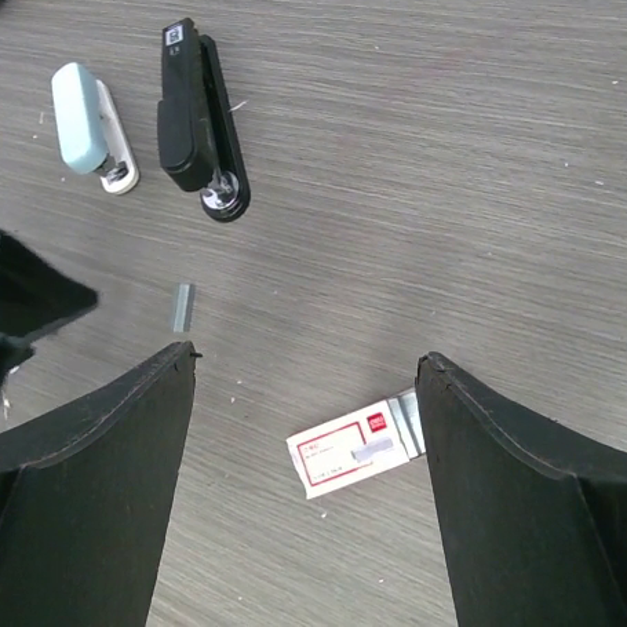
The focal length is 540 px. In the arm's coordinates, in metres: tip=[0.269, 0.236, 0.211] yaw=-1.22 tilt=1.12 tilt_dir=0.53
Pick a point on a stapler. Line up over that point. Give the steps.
Stapler: at (199, 150)
Going straight down, the gripper lands at: (414, 391)
Gap right in the picture: about -0.117 m
Gap up in the picture: about 0.143 m
Picture right, in the arm's axes = (cos(yaw), sin(yaw)) = (cos(-1.22), sin(-1.22)) = (0.344, -0.939)
Picture up, in the arm's axes = (-sin(yaw), cos(yaw)) = (0.939, 0.344)
Move = gap right * picture right + gap up * picture up = -0.117 * (0.344, -0.939) + 0.143 * (0.939, 0.344) = (0.094, 0.159) m
New position = tip + move = (0.269, 0.236) + (0.094, 0.159) = (0.363, 0.395) m
Distance to move = sqrt(0.094^2 + 0.159^2) = 0.185 m
Lined up before the move (within 0.02 m)? 0.185 >= 0.02, so no
